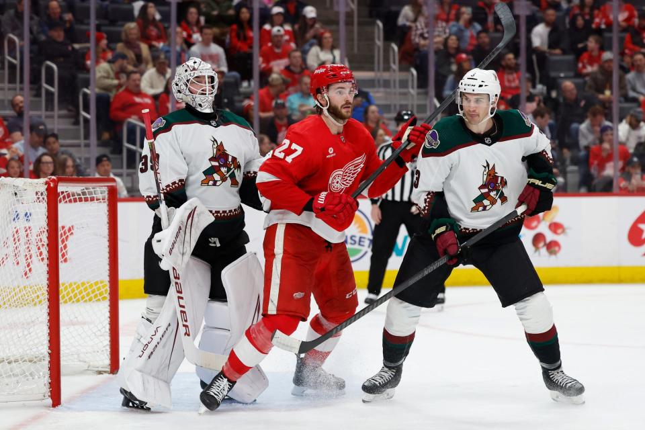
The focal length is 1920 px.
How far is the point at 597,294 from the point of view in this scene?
1329 cm

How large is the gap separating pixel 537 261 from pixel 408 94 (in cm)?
179

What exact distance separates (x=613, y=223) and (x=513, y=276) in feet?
26.5

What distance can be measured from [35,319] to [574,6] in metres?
10.8

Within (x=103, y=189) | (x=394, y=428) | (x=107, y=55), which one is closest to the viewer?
(x=394, y=428)

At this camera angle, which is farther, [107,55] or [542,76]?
[542,76]

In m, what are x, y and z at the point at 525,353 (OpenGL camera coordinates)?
(0.93, -0.63, -8.80)

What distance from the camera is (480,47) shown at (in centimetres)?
1639

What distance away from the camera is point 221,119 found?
682cm

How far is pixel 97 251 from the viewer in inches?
437

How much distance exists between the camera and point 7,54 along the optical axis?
1286 centimetres

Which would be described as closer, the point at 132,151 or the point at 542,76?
the point at 132,151

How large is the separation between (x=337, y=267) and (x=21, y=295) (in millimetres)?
1474

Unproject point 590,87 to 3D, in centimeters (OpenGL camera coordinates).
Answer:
(218, 104, -1566)

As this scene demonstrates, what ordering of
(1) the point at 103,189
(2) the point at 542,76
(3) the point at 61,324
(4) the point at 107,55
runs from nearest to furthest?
(3) the point at 61,324 → (1) the point at 103,189 → (4) the point at 107,55 → (2) the point at 542,76

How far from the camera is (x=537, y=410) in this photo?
655 cm

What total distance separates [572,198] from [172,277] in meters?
8.23

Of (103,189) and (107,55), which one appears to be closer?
(103,189)

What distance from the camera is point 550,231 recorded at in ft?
47.1

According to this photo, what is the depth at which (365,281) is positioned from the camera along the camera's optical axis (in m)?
14.0

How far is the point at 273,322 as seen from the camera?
6.45m

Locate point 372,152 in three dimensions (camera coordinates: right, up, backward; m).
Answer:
(0.18, 0.23, -6.97)

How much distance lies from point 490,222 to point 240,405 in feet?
3.60
